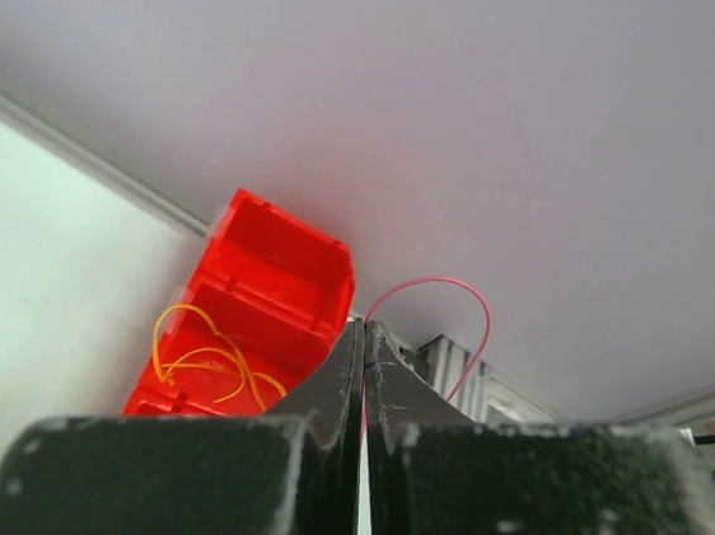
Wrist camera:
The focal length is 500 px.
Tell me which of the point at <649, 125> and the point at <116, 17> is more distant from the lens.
Probably the point at <116, 17>.
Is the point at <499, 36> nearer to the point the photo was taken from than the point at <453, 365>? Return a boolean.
True
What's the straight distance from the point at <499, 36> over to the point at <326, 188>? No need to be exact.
About 24 cm apart.
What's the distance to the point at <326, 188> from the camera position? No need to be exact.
About 57 cm from the camera.
